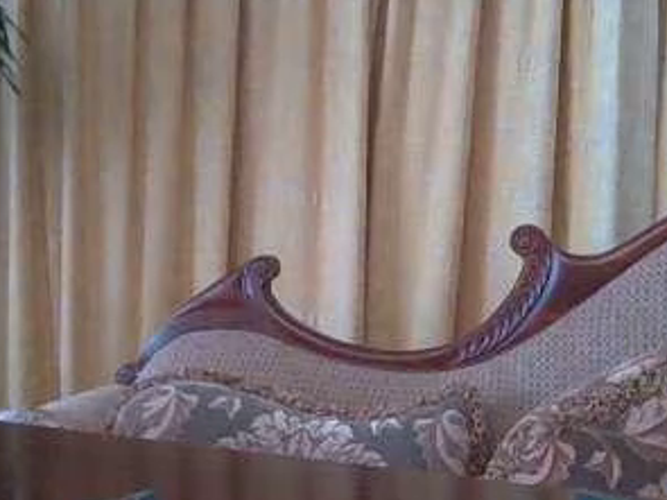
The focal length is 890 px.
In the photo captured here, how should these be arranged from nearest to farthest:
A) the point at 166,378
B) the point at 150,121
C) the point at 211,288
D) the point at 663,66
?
the point at 166,378
the point at 211,288
the point at 663,66
the point at 150,121

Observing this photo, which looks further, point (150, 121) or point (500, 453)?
point (150, 121)

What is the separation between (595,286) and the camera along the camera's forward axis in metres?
1.693

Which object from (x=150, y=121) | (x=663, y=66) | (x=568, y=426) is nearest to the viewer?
(x=568, y=426)

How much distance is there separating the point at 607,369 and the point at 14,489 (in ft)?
3.902

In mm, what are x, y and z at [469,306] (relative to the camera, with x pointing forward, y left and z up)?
(2300, -352, -148)

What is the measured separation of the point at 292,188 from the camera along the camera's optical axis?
8.026 ft

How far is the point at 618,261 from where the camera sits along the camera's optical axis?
1.683 metres

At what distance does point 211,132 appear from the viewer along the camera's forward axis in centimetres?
250.1

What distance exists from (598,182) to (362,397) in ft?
2.819

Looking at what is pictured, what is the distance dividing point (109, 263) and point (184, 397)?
3.522 ft

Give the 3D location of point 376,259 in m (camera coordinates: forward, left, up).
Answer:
(2.377, -0.115, -0.026)

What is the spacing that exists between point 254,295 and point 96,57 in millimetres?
1098

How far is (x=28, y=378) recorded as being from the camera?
2686 mm

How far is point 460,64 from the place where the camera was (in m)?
2.281

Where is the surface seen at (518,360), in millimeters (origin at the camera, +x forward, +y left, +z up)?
(1704, -358, -215)

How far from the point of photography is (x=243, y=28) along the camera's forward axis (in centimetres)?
247.8

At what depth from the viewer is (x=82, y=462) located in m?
0.574

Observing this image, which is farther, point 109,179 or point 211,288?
point 109,179

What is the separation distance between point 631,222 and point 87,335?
1557mm

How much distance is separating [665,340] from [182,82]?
153.9 centimetres

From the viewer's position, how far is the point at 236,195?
249.1cm
